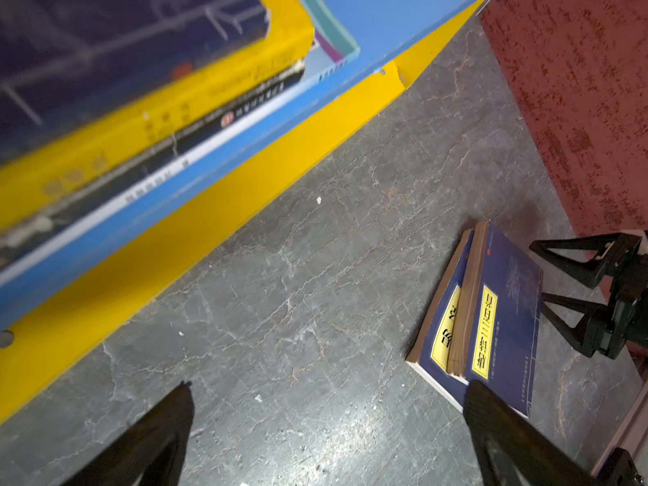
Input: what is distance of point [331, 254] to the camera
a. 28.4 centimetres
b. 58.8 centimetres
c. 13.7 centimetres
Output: a
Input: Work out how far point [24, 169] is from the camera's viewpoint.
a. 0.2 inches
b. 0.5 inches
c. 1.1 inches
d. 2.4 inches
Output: d
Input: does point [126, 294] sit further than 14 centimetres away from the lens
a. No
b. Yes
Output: b
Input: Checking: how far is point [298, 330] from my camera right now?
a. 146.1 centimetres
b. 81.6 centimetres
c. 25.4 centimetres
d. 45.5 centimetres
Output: c
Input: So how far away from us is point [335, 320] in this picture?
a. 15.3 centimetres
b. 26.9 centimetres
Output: b
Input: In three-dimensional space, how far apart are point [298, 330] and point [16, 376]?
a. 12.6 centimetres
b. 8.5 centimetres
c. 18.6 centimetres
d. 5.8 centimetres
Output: c
